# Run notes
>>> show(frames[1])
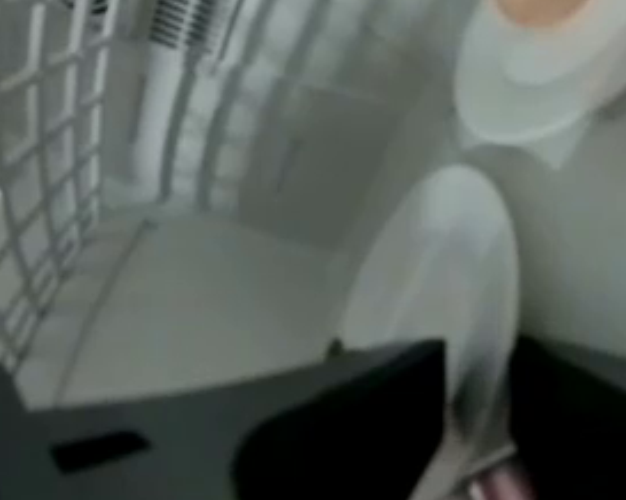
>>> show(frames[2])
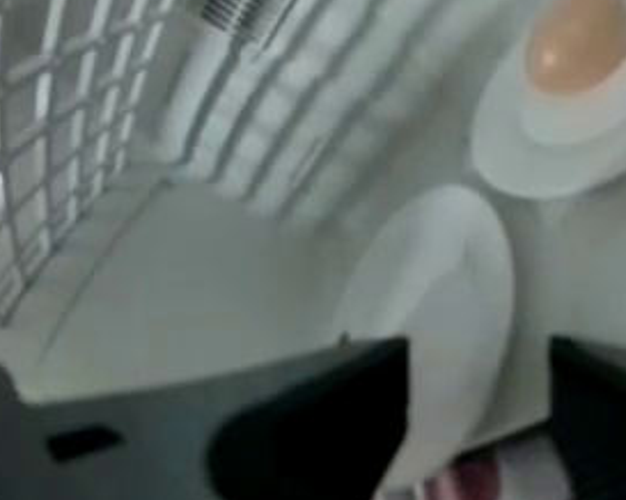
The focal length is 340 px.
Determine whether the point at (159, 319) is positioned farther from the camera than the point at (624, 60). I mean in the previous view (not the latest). yes
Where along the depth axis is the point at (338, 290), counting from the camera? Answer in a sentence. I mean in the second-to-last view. From the lens, the point at (338, 290) is about 29.2 centimetres away.
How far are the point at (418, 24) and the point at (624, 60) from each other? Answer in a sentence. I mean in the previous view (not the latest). The 3D distance between the point at (418, 24) and the point at (624, 60) comes to 15.0 centimetres.
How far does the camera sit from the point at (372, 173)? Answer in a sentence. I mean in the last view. Measured from the camera, the point at (372, 173) is 27.7 centimetres away.
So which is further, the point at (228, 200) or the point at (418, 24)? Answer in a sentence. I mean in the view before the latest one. Comparing how far the point at (228, 200) and the point at (418, 24) are from the camera, the farther is the point at (228, 200).
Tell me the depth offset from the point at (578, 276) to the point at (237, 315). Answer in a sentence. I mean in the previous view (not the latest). From the viewpoint, the point at (237, 315) is farther than the point at (578, 276) by approximately 18.1 centimetres.
